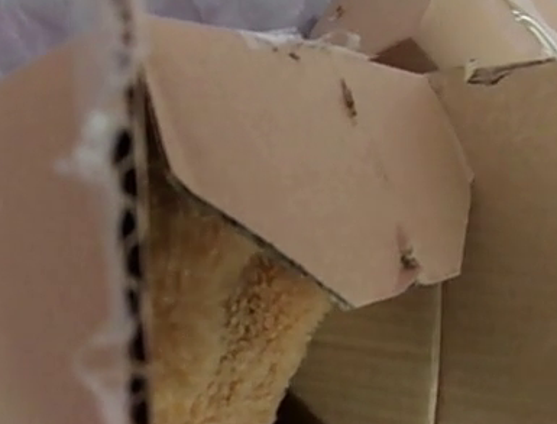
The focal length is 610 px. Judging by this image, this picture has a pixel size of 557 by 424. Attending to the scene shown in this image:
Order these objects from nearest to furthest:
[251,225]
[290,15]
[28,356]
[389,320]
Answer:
[251,225] < [28,356] < [389,320] < [290,15]

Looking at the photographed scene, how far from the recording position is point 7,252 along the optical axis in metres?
0.146

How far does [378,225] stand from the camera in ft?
0.471

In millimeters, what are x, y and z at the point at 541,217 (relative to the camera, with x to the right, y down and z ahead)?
(84, 1, 178)

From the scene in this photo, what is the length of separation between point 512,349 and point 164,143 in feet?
0.450

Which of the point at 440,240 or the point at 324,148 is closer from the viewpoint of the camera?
the point at 324,148

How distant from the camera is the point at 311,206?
0.421 feet

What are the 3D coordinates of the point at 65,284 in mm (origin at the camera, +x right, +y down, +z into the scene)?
(-46, 16, 126)

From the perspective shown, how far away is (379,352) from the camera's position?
0.221 metres

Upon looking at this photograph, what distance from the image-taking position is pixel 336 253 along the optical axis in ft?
0.419

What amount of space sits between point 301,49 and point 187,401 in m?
0.102

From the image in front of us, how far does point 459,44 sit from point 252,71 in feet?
0.523

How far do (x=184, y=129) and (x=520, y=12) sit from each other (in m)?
0.241

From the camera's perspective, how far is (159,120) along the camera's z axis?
0.108 m

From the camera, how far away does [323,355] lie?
24.0 cm

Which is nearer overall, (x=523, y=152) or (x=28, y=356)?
(x=28, y=356)

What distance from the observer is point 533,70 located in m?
0.179

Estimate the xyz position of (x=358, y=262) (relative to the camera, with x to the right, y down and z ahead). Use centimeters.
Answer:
(1.8, 1.1, 13.2)

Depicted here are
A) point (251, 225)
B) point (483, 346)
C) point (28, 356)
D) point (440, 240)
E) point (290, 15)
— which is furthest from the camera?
point (290, 15)

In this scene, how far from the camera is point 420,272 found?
5.87 inches

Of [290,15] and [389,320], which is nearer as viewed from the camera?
[389,320]

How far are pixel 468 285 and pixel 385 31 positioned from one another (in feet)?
0.441

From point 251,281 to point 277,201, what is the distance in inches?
2.32
